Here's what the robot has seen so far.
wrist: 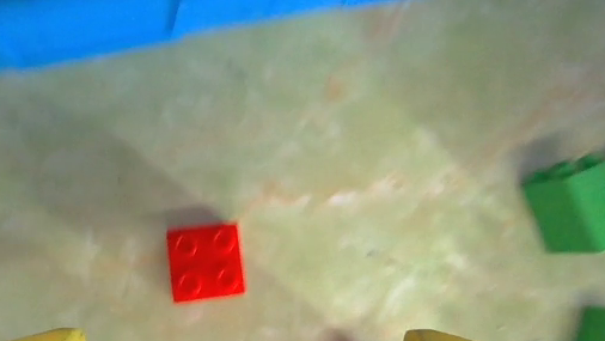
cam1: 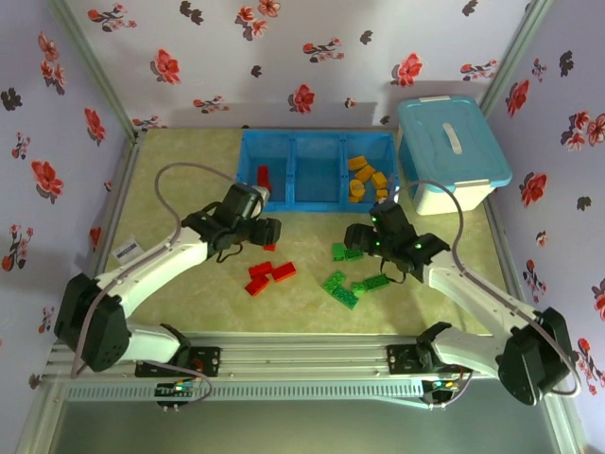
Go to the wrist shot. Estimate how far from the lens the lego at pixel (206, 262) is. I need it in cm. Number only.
20.1
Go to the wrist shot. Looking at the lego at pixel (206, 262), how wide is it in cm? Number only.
3.1
